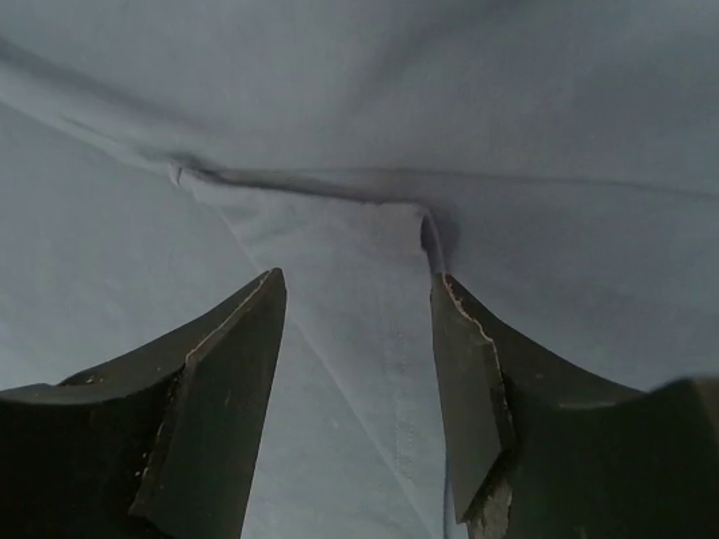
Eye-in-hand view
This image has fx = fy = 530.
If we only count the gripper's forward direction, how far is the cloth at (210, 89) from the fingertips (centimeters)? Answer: Still 9.8 centimeters.
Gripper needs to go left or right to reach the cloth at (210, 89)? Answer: Left, I think.
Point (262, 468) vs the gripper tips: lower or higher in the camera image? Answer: Point (262, 468) is lower in the camera image.
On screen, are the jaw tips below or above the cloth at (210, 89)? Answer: In the frame, the jaw tips are below the cloth at (210, 89).
